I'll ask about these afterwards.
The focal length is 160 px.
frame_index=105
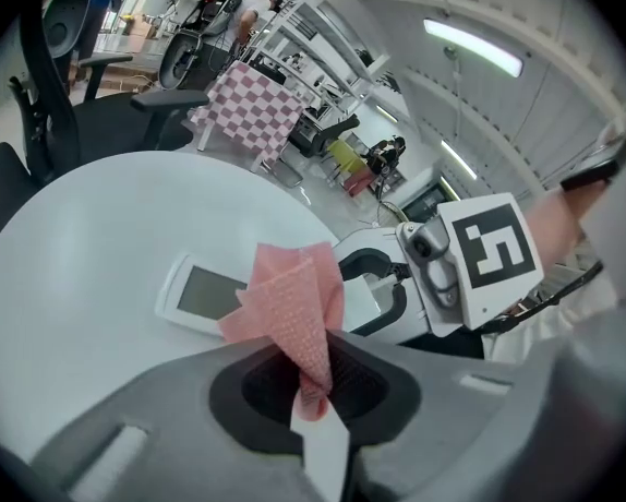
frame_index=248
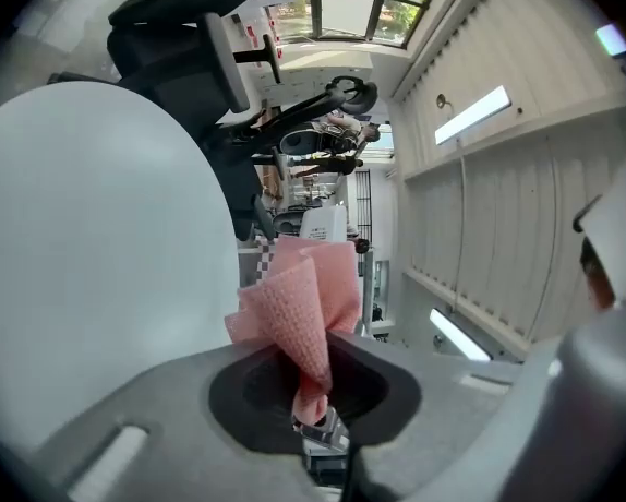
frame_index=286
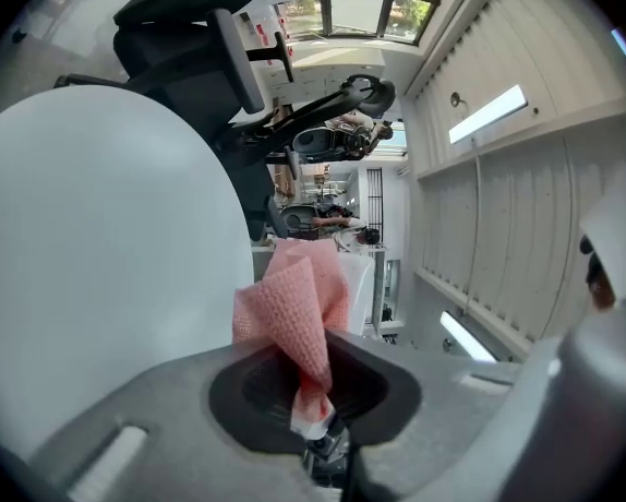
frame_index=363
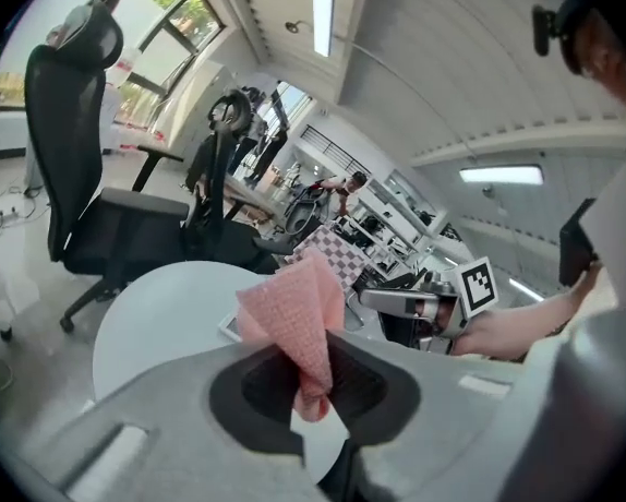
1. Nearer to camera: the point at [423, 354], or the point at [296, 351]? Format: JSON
{"result": "point at [423, 354]"}
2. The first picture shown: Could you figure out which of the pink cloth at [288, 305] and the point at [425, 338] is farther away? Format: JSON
{"result": "point at [425, 338]"}
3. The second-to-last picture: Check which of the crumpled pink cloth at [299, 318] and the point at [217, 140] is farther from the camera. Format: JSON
{"result": "point at [217, 140]"}
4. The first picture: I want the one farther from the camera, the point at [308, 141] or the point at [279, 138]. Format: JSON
{"result": "point at [308, 141]"}
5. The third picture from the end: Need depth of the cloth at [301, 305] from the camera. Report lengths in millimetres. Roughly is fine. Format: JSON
{"result_mm": 77}
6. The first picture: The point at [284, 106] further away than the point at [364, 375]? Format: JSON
{"result": true}
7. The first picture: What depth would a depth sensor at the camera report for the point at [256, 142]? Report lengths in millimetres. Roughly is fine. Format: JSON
{"result_mm": 1118}
